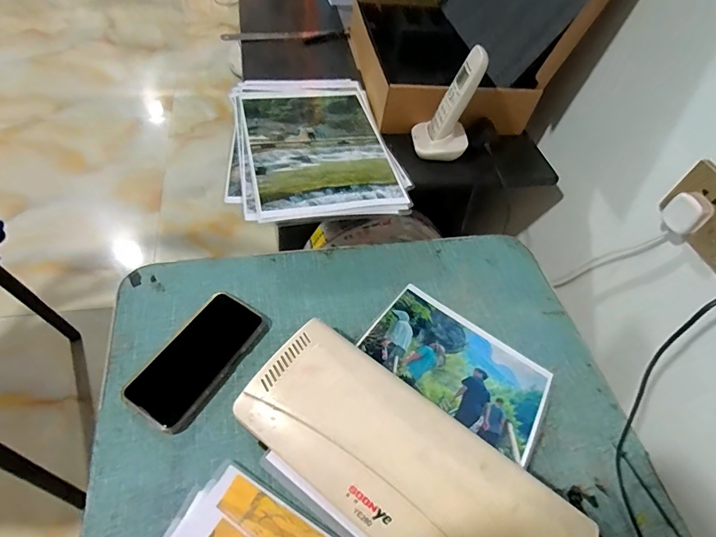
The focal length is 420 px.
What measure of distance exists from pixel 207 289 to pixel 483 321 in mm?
369

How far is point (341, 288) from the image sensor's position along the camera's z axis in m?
0.558

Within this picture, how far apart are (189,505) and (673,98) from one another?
765mm

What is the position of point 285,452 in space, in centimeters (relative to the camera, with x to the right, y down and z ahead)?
(-7.1, 17.8, 39.8)

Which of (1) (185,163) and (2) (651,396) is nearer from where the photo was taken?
(2) (651,396)

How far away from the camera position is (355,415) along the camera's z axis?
0.410 metres

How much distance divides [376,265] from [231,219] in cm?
72.7

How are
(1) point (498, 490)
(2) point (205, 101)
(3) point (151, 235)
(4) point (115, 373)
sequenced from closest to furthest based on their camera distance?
1. (1) point (498, 490)
2. (4) point (115, 373)
3. (3) point (151, 235)
4. (2) point (205, 101)

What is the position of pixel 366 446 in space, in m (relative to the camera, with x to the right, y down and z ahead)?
(0.007, 0.169, 0.396)

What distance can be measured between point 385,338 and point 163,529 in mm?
293

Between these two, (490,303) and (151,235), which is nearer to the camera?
(490,303)

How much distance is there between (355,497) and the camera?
1.235ft

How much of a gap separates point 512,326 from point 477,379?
11.0 cm

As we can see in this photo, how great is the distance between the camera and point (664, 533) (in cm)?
45.0

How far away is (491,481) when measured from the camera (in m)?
0.386

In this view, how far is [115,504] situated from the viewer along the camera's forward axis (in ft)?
1.269

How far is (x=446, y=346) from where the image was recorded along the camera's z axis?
51.7 cm

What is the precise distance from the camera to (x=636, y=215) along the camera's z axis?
0.616 metres

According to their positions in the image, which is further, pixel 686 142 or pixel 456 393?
pixel 686 142

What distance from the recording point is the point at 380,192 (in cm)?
59.8

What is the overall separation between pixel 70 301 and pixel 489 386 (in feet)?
3.265

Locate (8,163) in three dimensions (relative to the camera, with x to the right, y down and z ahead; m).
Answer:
(-1.118, -0.337, 1.269)

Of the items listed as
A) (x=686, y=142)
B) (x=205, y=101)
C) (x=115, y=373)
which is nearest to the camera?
(x=115, y=373)
